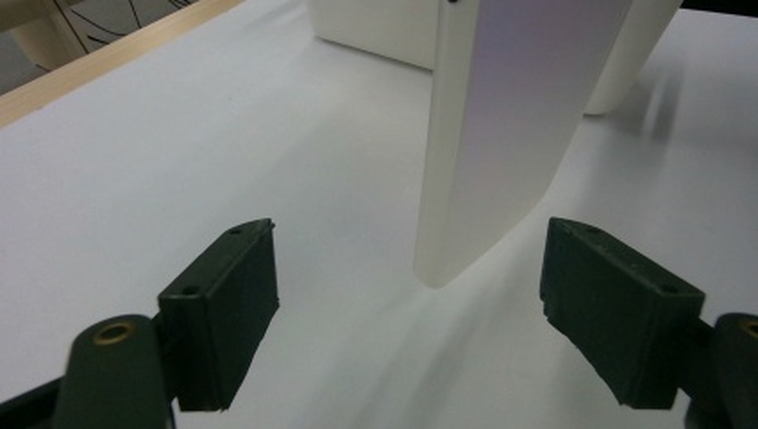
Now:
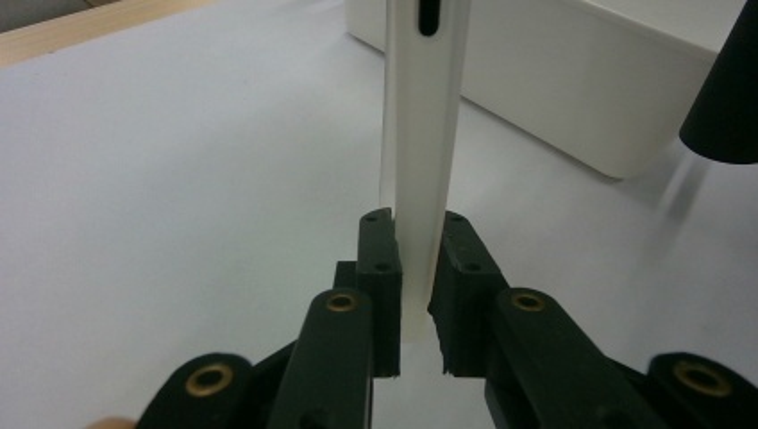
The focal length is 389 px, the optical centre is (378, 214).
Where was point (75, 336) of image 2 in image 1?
hidden
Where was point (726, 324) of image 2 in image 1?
[729, 220]
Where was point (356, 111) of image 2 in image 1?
[340, 104]
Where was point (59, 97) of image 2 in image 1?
[57, 146]
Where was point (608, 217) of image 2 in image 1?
[598, 149]
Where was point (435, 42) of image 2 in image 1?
moved
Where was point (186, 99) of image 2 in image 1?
[178, 124]
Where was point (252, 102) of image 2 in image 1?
[241, 115]
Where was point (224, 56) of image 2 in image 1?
[204, 80]
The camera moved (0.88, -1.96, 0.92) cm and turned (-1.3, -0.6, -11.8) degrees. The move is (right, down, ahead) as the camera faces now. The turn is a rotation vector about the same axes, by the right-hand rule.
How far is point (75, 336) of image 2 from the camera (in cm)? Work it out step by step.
In image 1: hidden, so can't triangulate
Depth by eye ≈ 16.8 cm
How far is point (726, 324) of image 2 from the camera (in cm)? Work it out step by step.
In image 1: (729, 220)
Lens distortion: small
Without the rotation = (729, 220) rotated by (1.3, 0.6, 11.8) degrees = (728, 284)
Parallax in y = 284 - 324 = -40 px
Pixels from centre = 284 - 214 = 70 px
Depth = (focal length · move down - pixels from centre · move ahead) / parallax = (389 · (-1.96) - 70 · 0.92) / (-40) = (-762.44 - 64.4) / (-40) = -826.84 / (-40) = 20.7 cm
